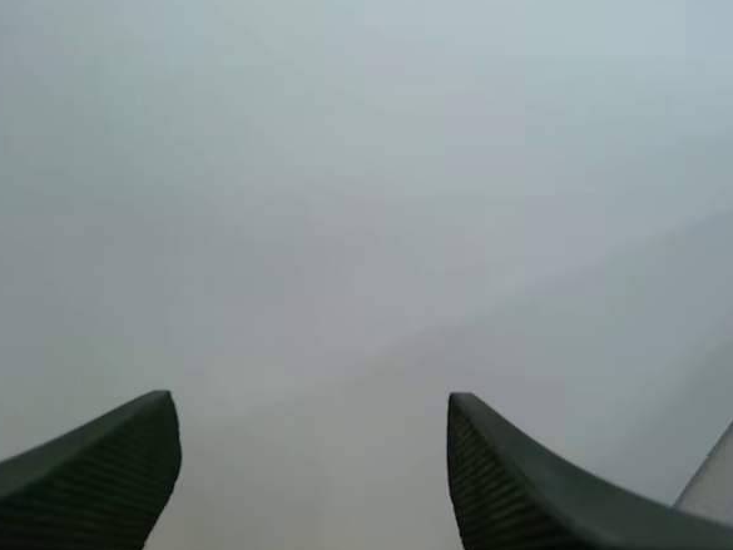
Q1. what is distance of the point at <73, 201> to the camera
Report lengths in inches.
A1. 12.1 inches

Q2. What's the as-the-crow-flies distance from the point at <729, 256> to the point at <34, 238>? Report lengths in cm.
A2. 48.0 centimetres

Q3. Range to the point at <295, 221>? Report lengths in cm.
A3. 32.0 centimetres

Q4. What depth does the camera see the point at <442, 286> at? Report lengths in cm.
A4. 34.3 centimetres

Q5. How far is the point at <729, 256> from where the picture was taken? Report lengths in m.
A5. 0.347 metres

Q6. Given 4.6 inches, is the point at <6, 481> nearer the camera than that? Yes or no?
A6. Yes

